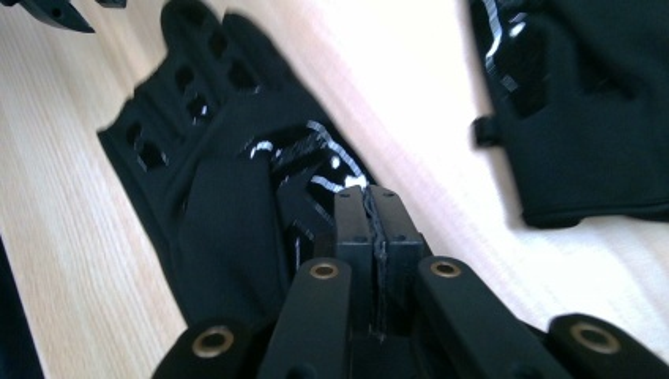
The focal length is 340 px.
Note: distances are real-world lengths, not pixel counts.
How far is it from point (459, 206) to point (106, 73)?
0.646ft

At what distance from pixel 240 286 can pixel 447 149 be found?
0.11 meters

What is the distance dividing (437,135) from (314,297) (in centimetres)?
12.1

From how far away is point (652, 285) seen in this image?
0.455 feet

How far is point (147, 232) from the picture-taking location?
148 millimetres

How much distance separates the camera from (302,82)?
16.7cm

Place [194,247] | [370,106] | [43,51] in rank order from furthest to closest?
[43,51] → [370,106] → [194,247]

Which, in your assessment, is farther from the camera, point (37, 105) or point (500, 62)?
point (37, 105)

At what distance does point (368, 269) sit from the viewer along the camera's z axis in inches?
3.12

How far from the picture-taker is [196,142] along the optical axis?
155 mm

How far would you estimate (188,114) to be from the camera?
16.0cm

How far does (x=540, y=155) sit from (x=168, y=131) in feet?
0.54

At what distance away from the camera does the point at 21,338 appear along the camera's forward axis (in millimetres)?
159

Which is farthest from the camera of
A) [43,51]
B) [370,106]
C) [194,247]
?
[43,51]

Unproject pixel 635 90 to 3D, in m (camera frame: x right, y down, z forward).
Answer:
(0.126, -0.041, 0.143)

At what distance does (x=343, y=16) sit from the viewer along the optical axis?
0.604 feet

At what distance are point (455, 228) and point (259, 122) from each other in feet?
0.33

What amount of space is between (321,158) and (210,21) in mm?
95

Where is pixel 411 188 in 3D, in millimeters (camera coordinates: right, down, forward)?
(35, 0, 156)

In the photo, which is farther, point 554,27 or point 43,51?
point 43,51

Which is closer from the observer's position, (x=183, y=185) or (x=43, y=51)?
(x=183, y=185)

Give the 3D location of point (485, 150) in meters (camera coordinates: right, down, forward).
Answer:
(0.070, -0.018, 0.159)

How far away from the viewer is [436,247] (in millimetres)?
149
